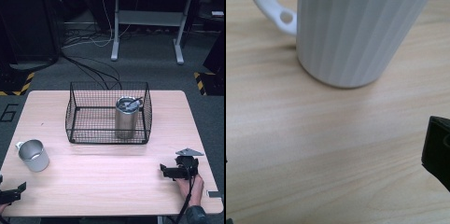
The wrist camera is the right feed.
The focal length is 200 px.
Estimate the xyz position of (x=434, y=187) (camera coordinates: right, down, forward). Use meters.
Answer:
(0.064, 0.051, 0.148)

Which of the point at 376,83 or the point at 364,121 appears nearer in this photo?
the point at 364,121

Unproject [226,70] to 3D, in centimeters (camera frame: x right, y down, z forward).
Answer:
(-9.6, -3.6, 16.1)

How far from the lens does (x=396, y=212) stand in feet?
0.437

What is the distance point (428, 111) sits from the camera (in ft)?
0.599

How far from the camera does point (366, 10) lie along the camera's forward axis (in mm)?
114

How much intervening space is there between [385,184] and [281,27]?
139 mm

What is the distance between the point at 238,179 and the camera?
4.74 inches

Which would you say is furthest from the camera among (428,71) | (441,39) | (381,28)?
(441,39)

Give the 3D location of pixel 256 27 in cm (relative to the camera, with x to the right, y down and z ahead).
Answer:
(-8.3, -8.6, 19.6)

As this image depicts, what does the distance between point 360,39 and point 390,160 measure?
8.5 centimetres

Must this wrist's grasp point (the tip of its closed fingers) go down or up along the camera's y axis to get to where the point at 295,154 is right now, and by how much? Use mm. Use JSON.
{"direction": "down", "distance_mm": 22}

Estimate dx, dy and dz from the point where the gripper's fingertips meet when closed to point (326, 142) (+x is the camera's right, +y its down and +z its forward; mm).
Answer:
(0, 14, 34)

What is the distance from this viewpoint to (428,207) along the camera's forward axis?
14.0cm

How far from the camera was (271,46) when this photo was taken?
18.6 centimetres

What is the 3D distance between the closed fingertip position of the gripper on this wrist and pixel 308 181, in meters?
0.043

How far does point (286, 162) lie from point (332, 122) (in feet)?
0.152

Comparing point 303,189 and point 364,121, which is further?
point 364,121

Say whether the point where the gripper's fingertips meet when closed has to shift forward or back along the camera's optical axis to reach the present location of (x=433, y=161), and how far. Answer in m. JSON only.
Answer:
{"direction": "back", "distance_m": 0.026}

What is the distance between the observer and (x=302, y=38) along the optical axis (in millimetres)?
151

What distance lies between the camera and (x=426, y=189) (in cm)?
14.6

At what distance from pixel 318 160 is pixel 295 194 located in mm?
27

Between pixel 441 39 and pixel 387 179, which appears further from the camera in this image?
pixel 441 39

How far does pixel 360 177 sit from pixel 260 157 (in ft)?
0.227

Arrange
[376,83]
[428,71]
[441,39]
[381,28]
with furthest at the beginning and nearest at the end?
[441,39]
[428,71]
[376,83]
[381,28]

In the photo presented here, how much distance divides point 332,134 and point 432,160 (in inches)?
3.01

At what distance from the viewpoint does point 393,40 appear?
5.49 inches
